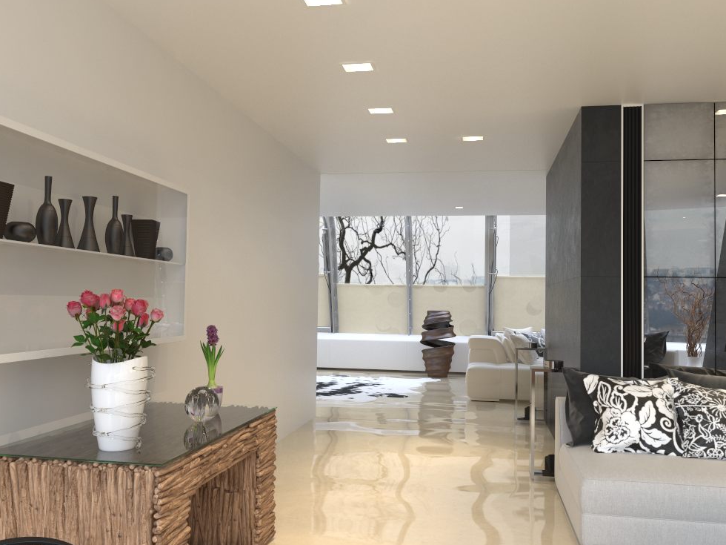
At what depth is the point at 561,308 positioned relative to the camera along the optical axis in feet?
20.4

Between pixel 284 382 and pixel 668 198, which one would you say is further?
pixel 284 382

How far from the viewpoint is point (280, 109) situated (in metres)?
5.28

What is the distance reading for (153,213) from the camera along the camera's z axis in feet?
11.8

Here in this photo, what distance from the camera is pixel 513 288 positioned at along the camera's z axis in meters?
12.7

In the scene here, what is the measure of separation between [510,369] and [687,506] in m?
5.67

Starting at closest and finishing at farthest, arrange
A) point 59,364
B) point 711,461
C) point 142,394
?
point 142,394 < point 59,364 < point 711,461

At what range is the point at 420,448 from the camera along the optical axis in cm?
619

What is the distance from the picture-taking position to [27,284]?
2.60 meters

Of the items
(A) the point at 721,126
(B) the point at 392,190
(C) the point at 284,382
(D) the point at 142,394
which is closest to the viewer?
(D) the point at 142,394

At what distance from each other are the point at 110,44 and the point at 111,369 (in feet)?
6.04

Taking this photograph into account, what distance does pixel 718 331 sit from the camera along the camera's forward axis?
482 cm

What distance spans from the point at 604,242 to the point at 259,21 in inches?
118

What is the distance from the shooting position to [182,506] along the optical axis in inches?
103

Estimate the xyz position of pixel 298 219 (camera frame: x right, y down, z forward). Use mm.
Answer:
(-691, -561, 7006)

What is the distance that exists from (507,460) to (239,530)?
294 cm

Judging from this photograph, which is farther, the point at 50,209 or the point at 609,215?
the point at 609,215

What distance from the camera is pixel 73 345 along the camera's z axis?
265 centimetres

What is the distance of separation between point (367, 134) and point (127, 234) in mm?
3165

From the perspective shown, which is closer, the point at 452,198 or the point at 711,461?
the point at 711,461

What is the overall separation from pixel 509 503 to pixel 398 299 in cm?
876

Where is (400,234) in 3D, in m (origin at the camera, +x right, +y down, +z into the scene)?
(0.74, -0.74, 12.93)

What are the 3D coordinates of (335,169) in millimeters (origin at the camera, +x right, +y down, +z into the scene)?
(-323, -1197, 7642)
